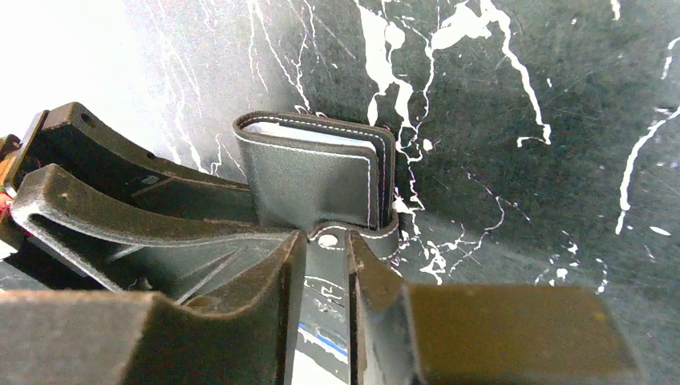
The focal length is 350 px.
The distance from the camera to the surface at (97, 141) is 150mm.
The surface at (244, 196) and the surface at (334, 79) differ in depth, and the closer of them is the surface at (334, 79).
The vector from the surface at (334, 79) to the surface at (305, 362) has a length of 310mm.
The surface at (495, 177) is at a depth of 131mm.
